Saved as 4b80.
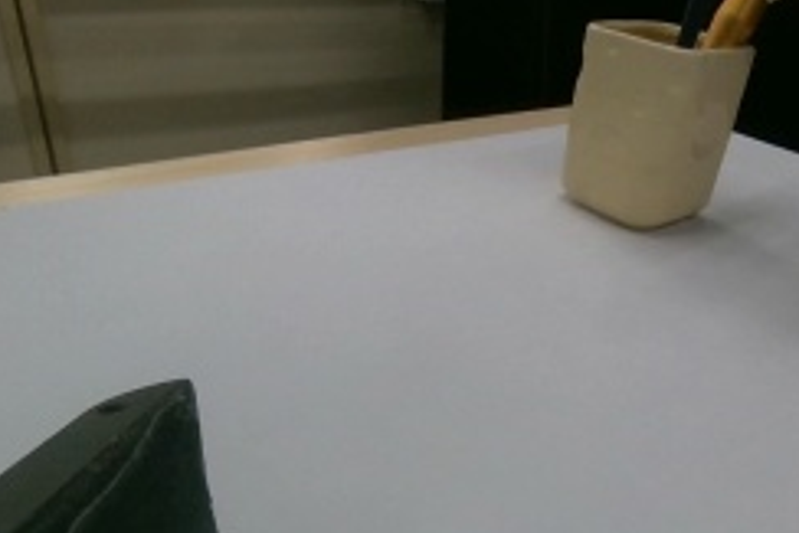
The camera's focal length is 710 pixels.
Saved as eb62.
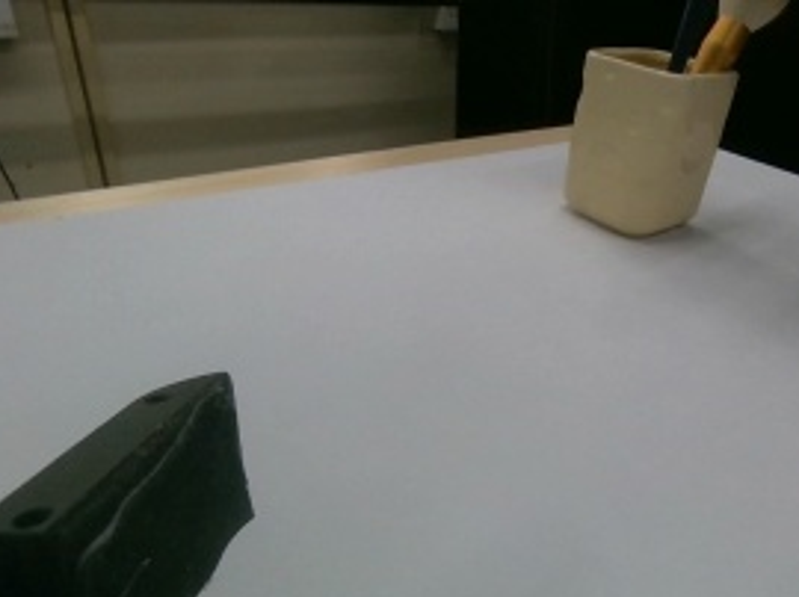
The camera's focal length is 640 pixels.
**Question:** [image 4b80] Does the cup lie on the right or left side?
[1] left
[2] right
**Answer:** [2]

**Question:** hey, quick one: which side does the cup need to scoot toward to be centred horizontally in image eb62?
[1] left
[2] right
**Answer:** [1]

